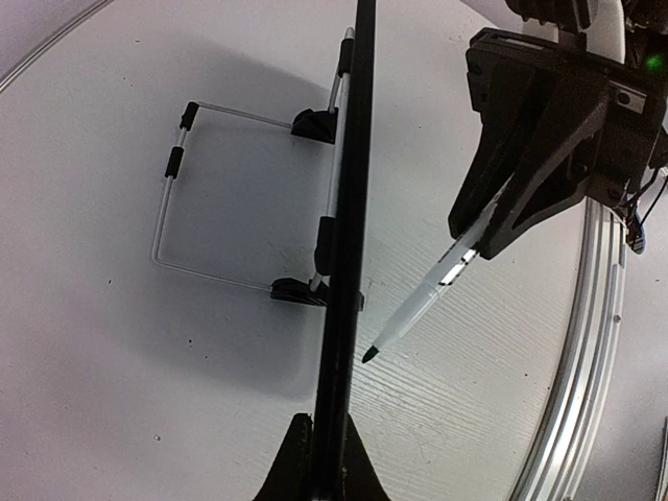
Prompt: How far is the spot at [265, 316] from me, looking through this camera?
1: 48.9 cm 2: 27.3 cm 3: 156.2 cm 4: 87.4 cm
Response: 2: 27.3 cm

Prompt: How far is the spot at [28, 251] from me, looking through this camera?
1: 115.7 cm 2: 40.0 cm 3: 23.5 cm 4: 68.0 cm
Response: 3: 23.5 cm

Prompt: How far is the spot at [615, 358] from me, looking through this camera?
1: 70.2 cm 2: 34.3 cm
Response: 2: 34.3 cm

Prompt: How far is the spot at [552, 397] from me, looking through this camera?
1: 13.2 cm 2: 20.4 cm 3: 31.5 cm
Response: 3: 31.5 cm

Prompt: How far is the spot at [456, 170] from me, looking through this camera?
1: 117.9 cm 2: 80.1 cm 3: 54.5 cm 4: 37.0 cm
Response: 4: 37.0 cm

